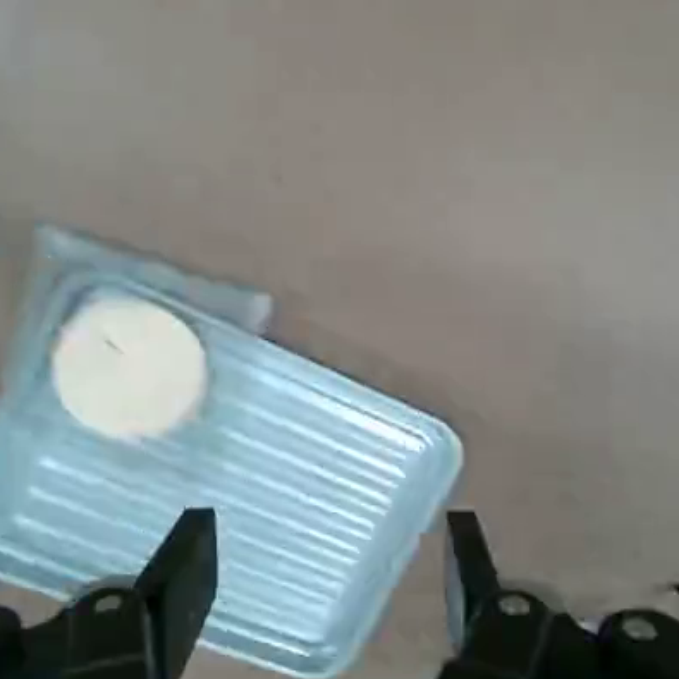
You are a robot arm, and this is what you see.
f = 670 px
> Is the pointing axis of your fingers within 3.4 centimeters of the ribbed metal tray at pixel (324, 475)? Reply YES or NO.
NO.
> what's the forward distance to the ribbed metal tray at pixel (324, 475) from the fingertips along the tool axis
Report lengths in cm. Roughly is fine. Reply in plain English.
26 centimeters more.
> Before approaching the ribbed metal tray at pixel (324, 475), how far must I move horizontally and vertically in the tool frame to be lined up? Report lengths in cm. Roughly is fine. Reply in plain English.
Move the gripper 2 centimeters left and 8 centimeters down.
